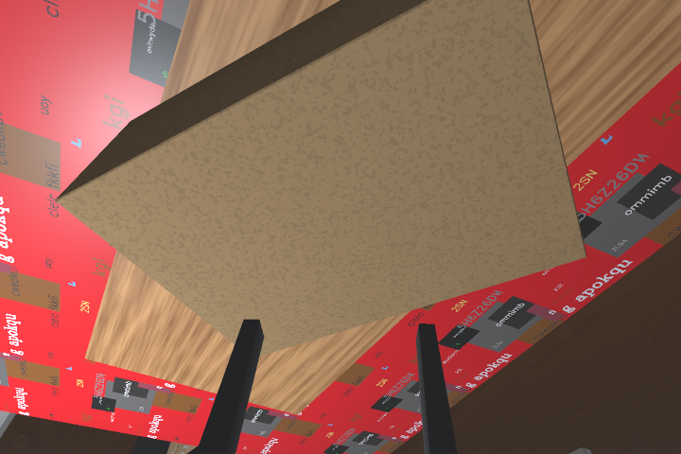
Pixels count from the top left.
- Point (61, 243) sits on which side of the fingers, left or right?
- left
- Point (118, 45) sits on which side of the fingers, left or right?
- left
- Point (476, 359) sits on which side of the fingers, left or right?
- right
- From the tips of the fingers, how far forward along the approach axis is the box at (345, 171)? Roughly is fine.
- approx. 4 inches
